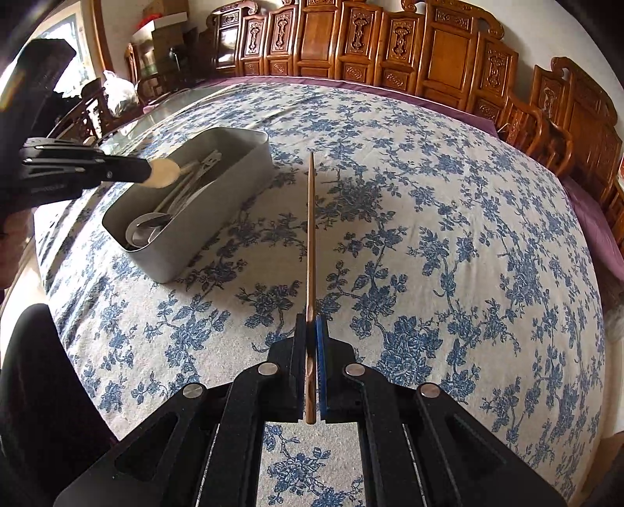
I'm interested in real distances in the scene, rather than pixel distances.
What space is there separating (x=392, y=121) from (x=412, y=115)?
86 millimetres

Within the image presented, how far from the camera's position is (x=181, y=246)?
0.663 ft

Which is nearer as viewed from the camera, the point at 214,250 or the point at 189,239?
the point at 189,239

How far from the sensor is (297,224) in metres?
0.244

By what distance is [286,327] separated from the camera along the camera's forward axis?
0.184 m

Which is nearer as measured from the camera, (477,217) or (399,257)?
(399,257)

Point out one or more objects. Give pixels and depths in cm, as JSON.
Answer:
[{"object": "blue-flowered white tablecloth", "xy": [449, 218], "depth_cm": 24.7}, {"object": "grey rectangular metal bin", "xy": [203, 218], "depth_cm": 21.5}]

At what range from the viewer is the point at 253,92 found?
1.818ft

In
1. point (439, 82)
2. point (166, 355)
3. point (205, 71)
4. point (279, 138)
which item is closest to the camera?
point (166, 355)

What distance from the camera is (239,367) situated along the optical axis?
16.6 cm

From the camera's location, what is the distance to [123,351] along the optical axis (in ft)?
0.546

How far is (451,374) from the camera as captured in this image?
0.153 meters

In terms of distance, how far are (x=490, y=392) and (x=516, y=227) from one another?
0.232 m

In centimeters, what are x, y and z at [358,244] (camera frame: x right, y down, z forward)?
(4.7, -1.8, 22.8)

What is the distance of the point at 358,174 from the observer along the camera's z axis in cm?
29.2

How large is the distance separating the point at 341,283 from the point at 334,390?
0.135 m

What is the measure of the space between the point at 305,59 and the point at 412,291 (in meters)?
1.445

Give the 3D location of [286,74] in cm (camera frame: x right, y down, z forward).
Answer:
(-14.8, -114.4, 112.2)
